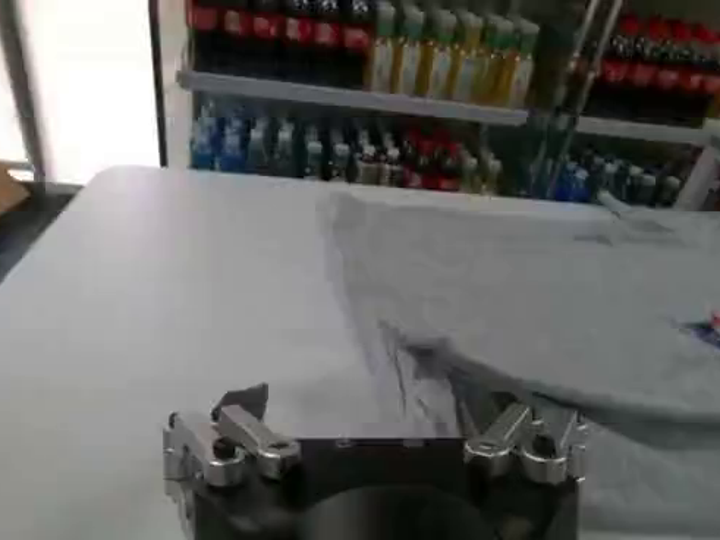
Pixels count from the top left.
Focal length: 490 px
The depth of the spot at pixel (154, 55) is 103.0 cm.
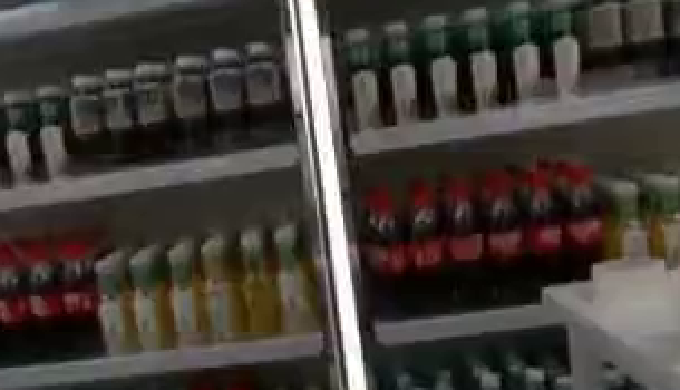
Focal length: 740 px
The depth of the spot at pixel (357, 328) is 128.7 cm.
